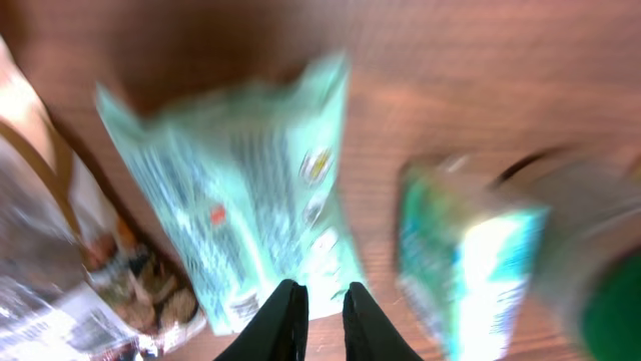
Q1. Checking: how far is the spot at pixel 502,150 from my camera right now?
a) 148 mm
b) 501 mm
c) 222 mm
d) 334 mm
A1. a

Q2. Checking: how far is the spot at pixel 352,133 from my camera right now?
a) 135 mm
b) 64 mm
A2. a

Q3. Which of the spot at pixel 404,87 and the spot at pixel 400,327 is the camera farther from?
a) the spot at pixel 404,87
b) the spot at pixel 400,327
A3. b

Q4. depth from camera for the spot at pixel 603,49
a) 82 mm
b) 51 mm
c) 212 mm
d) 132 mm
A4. d

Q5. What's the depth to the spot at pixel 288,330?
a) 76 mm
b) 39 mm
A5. a

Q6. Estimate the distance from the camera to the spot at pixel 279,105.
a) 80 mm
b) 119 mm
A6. b

